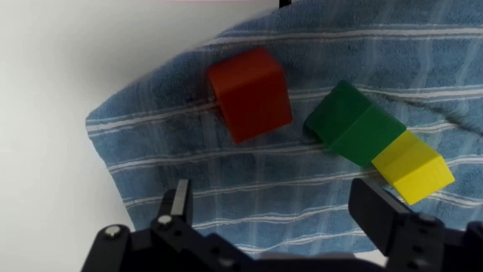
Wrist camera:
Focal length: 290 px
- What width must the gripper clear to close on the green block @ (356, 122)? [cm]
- around 6.9 cm
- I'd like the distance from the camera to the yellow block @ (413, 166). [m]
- around 0.287 m
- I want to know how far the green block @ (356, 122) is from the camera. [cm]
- around 23.8 cm
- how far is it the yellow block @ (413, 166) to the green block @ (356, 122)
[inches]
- around 4.0 in
